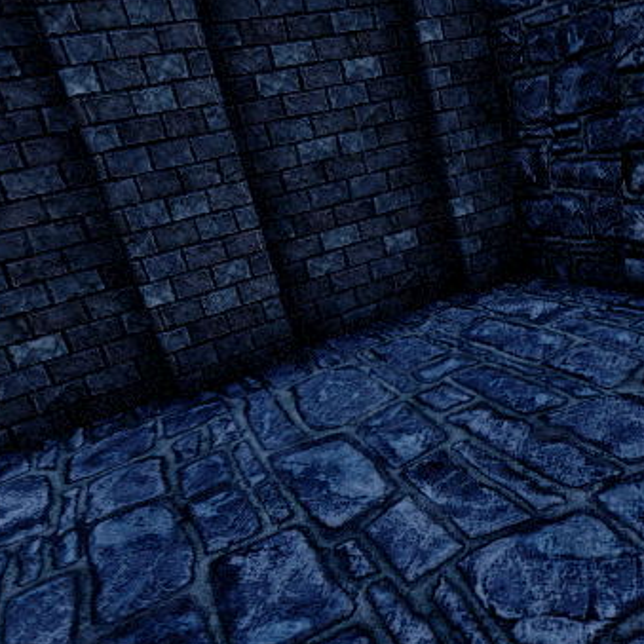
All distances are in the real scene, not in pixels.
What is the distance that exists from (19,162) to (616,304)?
4.40 m

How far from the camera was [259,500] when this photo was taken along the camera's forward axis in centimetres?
319

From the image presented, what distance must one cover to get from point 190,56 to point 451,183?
7.63 feet

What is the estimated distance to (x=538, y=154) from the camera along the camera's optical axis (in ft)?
16.9

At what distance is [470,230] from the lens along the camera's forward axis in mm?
5572

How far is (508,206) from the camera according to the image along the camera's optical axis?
5654mm

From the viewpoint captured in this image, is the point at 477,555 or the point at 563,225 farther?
the point at 563,225

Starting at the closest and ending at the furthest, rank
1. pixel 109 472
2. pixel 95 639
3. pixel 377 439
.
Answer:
pixel 95 639 → pixel 377 439 → pixel 109 472

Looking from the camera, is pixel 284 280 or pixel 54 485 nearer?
pixel 54 485

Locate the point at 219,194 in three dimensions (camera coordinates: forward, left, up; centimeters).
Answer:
(485, 73, 96)

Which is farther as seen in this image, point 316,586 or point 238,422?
point 238,422

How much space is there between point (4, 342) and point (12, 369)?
20 cm

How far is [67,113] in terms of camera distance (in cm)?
465

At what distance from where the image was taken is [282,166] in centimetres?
515

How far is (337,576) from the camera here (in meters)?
2.43

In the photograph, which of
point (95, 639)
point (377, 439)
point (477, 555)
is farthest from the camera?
point (377, 439)

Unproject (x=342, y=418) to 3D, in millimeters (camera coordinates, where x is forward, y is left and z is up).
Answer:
(3839, -158, -612)

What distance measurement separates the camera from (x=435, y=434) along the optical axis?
3300mm

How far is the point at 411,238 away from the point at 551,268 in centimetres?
136

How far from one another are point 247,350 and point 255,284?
545 mm

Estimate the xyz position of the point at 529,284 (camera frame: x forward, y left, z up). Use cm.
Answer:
(556, -200, 36)

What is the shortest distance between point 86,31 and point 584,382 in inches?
155

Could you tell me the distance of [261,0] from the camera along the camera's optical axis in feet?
16.0
